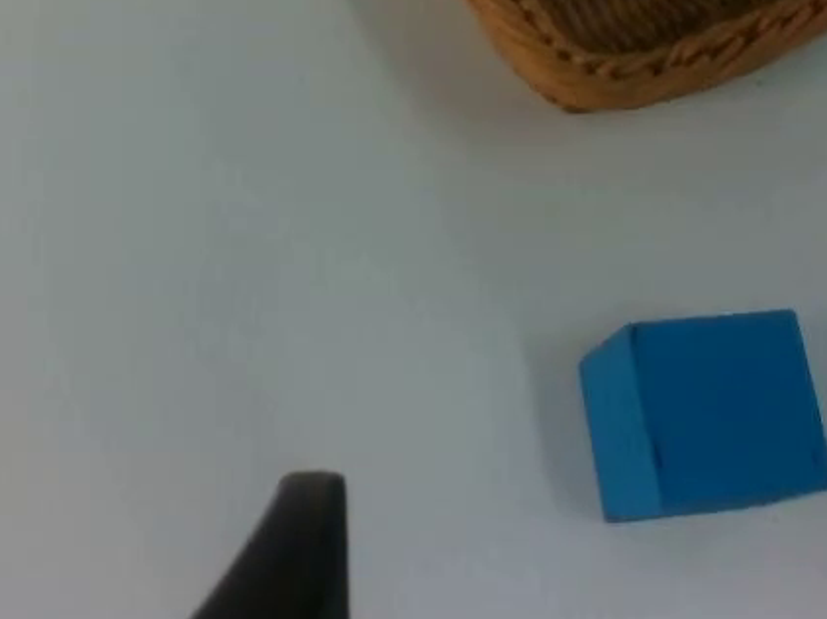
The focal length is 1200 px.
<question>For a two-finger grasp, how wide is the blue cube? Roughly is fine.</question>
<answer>64 mm</answer>
